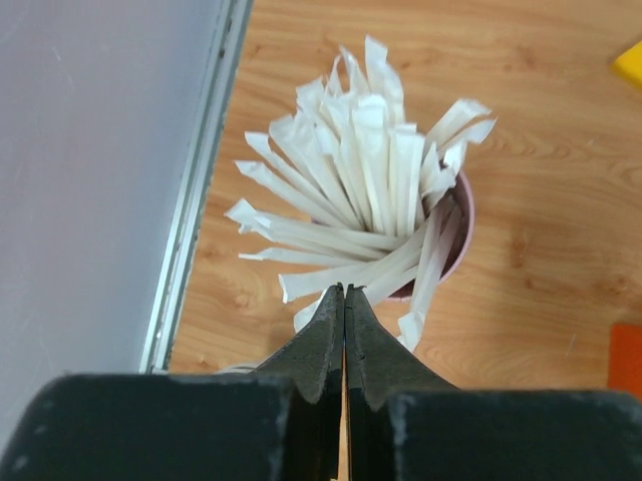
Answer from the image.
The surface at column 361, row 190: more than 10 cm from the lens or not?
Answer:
yes
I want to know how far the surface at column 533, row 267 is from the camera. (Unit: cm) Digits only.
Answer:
38.7
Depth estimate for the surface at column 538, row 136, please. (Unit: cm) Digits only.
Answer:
38.9
